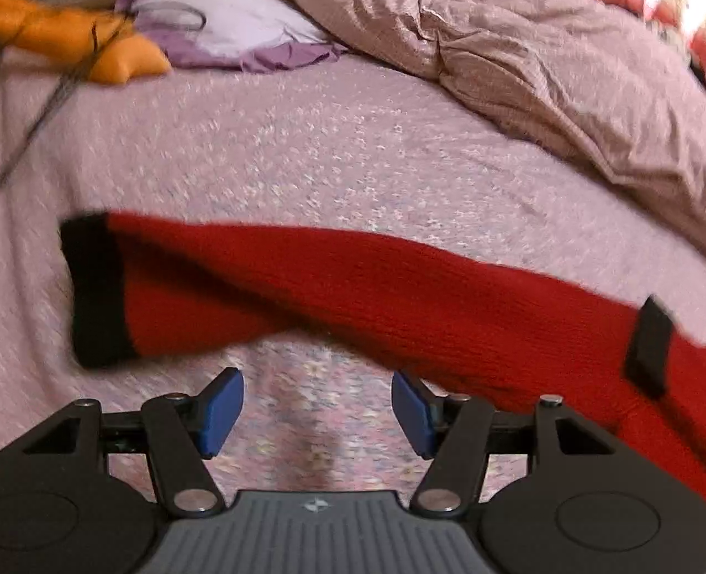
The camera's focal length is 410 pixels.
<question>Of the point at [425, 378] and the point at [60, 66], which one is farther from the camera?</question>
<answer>The point at [60, 66].</answer>
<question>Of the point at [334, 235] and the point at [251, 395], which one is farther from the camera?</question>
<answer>The point at [334, 235].</answer>
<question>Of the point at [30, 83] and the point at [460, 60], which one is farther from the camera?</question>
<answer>The point at [460, 60].</answer>
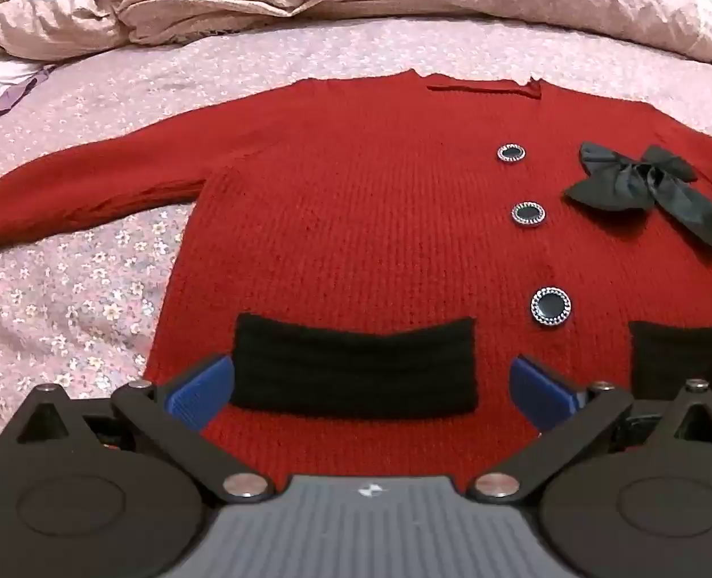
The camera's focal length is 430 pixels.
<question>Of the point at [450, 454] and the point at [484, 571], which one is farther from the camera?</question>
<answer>The point at [450, 454].</answer>
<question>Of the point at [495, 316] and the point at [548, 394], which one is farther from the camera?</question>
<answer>The point at [495, 316].</answer>
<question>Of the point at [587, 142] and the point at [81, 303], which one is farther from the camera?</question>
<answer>The point at [587, 142].</answer>
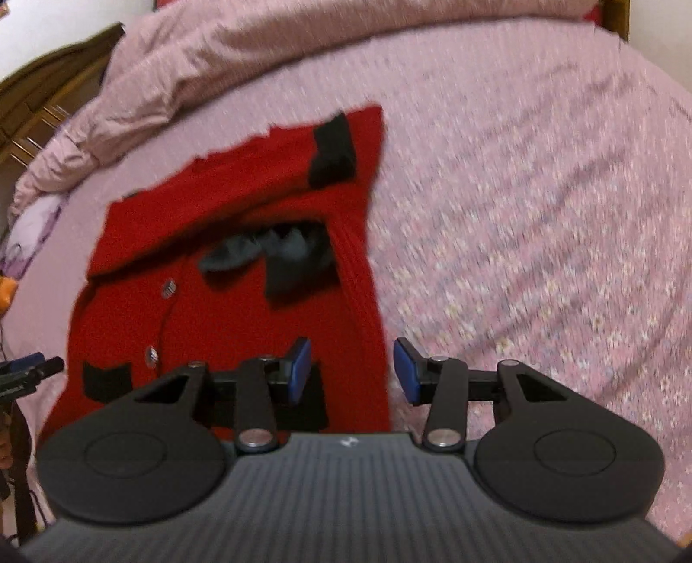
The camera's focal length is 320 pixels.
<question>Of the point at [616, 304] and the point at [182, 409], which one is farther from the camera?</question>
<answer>The point at [616, 304].</answer>
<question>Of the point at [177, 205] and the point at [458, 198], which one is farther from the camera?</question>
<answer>The point at [177, 205].</answer>
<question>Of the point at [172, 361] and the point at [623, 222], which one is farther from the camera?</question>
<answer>The point at [172, 361].</answer>
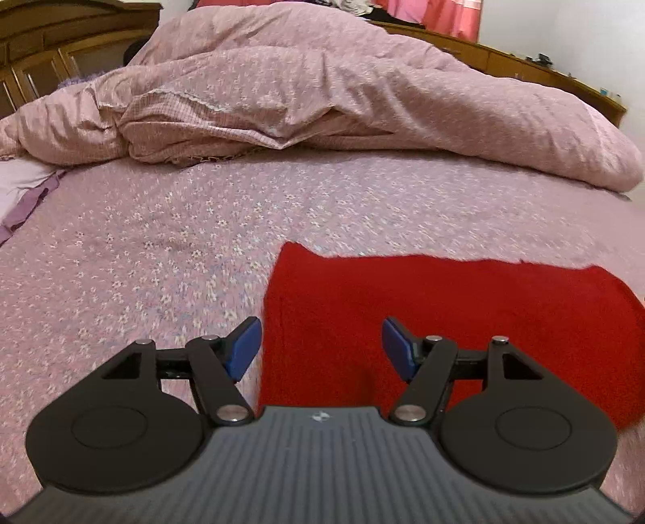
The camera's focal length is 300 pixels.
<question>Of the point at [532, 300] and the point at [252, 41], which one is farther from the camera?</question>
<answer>The point at [252, 41].</answer>
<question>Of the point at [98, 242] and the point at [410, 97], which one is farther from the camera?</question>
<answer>The point at [410, 97].</answer>
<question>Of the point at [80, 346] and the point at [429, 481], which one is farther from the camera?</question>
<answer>The point at [80, 346].</answer>
